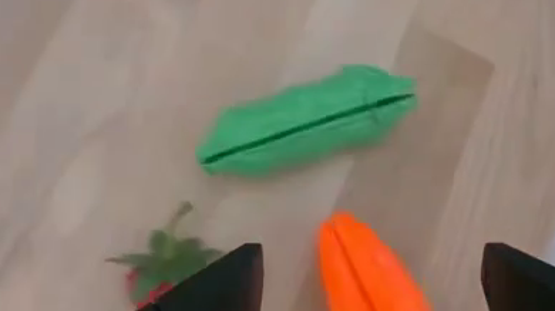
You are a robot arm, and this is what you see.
Determine whether a 100 millimetres forward translation of the gripper leaves the fingertips short of the point level with the small red toy strawberry at 178,256. no
Must the small red toy strawberry at 178,256 go left or right to be in the horizontal centre of the picture? right
